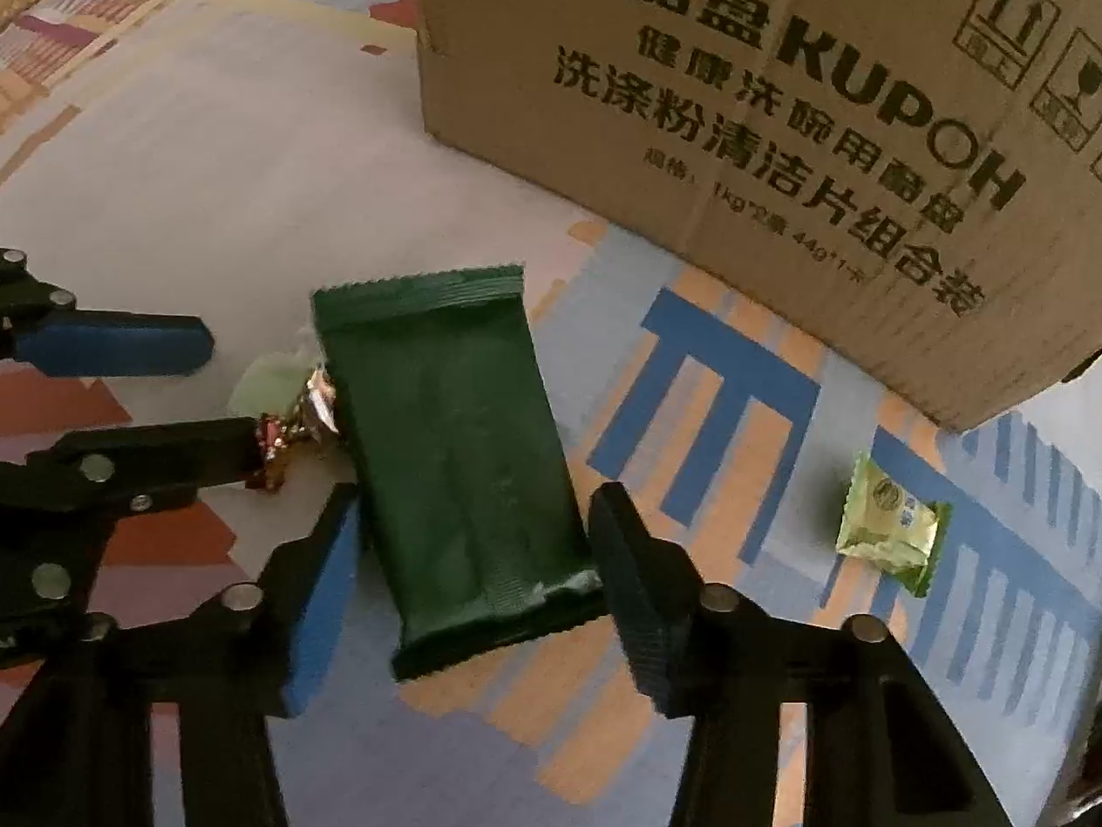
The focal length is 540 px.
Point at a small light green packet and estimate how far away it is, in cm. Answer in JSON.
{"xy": [892, 530], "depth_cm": 10.8}
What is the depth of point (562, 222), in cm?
17.1
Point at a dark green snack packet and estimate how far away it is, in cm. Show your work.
Position in the image: (446, 420)
Opposite edges: (363, 484), (559, 440)
Span in pixels = √((559 − 363)² + (484 − 440)²) = 201 px
True span ≈ 4.5 cm
Depth = focal length × true span ÷ span in pixels = 540 × 4.5 ÷ 201 = 12.1 cm
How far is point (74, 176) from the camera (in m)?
0.194
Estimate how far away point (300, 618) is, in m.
0.072
